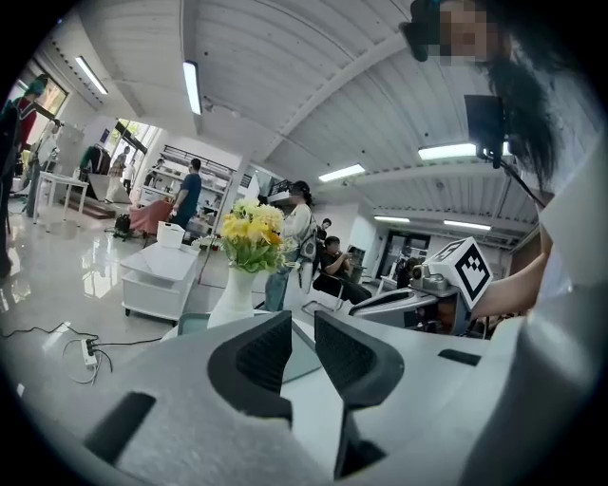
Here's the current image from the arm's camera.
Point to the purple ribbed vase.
I can't see the purple ribbed vase here.
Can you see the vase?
Yep
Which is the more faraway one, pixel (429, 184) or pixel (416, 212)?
Pixel (416, 212), by depth.
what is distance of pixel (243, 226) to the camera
Approximately 25 centimeters.
